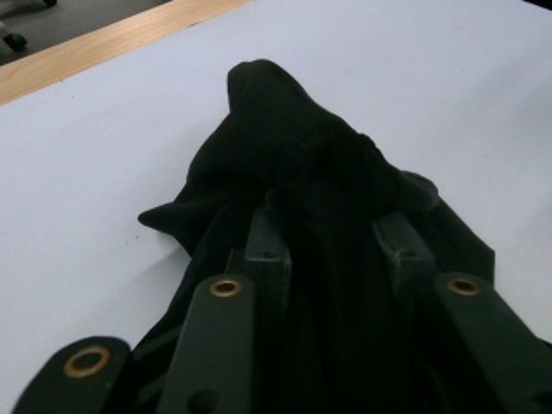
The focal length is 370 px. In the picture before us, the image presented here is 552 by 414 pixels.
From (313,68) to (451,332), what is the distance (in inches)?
11.02

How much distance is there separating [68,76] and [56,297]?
0.742ft

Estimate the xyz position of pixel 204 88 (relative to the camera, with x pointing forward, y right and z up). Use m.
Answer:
(0.292, -0.056, 0.092)

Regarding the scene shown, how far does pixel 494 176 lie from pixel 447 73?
0.111 metres

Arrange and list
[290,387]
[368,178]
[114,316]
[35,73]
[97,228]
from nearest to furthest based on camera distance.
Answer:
[290,387], [368,178], [114,316], [97,228], [35,73]

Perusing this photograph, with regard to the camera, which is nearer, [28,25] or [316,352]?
[316,352]

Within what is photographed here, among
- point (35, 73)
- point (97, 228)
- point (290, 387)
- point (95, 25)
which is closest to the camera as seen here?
point (290, 387)

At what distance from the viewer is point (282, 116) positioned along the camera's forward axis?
0.123 m

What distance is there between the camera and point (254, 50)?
32.3 cm

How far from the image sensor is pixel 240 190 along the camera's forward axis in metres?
0.121

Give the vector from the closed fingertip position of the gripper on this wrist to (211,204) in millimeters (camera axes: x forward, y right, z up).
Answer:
(25, -36, 7)

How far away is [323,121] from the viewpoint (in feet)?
0.360

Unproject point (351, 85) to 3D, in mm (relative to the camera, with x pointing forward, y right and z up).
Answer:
(290, 59, 95)

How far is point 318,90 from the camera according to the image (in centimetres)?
28.7

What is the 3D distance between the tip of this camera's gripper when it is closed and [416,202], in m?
0.032

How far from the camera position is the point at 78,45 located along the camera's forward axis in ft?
1.179

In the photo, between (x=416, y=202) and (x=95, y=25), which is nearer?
(x=416, y=202)

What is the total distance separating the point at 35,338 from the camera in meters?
0.178

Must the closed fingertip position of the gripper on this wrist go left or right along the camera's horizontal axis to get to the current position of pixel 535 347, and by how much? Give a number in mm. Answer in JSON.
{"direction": "right", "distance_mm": 26}

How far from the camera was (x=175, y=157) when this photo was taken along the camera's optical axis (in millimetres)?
247

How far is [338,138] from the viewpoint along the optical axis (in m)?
0.100

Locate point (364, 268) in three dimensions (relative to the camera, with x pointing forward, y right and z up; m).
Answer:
(0.083, 0.020, -0.014)

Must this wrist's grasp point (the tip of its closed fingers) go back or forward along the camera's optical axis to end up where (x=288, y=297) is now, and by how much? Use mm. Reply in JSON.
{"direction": "back", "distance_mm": 31}

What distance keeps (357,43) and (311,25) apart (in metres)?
0.052

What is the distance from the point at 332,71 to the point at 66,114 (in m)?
0.206

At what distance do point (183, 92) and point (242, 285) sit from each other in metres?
0.250

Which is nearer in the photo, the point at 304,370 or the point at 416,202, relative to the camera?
the point at 304,370
